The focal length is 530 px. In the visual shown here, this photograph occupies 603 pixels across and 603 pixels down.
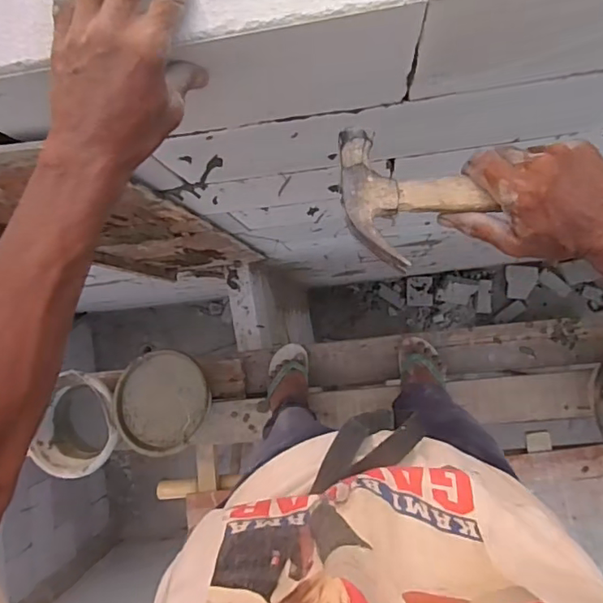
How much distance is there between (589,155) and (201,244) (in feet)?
2.826

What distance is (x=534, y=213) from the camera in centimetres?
42.3

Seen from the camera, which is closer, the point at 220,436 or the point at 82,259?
the point at 82,259

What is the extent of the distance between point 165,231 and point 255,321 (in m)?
0.594

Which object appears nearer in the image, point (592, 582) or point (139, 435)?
point (592, 582)

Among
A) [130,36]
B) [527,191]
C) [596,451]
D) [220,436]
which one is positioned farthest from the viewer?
[220,436]

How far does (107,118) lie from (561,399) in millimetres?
1263

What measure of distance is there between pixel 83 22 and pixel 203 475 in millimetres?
1330

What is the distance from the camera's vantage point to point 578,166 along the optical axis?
0.421 meters

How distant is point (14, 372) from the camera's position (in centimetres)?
31.9

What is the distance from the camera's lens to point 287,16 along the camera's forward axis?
0.382 metres

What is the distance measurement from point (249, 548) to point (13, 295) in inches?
8.41

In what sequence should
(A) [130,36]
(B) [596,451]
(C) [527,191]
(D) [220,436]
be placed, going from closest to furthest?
(A) [130,36] → (C) [527,191] → (B) [596,451] → (D) [220,436]

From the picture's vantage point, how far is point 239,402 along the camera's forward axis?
1420 mm

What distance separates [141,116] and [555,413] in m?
1.251

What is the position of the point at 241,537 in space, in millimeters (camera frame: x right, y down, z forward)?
(-39, 150, 344)

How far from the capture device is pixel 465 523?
371mm

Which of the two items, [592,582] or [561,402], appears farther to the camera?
[561,402]

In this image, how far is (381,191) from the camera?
45.2cm

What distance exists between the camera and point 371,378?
1.390 meters

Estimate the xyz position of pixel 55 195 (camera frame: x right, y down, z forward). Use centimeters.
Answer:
(-16.3, -7.0, 34.5)

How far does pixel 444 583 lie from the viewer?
1.024 feet

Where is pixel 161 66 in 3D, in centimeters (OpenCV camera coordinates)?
(-9.7, -16.2, 35.7)
